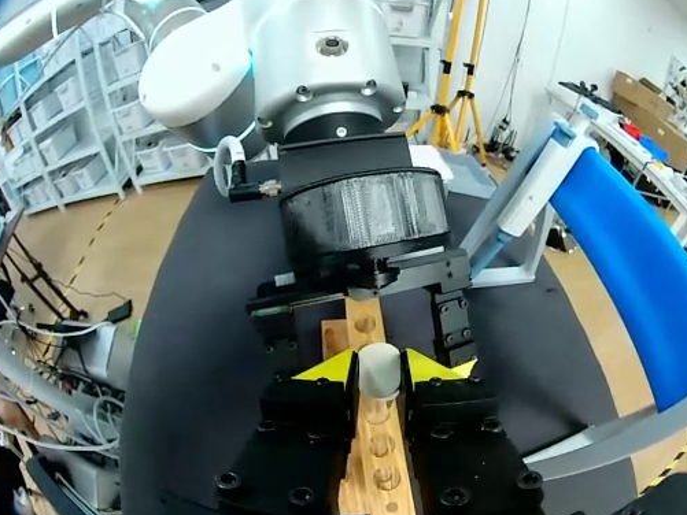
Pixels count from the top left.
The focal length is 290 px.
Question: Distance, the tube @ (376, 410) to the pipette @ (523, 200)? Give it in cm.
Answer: roughly 22.6 centimetres

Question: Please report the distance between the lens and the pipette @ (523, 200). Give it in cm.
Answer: roughly 22.0 centimetres

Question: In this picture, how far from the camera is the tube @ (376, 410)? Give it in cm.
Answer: roughly 22.1 centimetres

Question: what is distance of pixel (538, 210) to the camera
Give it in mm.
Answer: roughly 220 millimetres

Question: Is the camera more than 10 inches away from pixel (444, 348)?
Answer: no

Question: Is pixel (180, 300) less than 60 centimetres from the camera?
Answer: yes

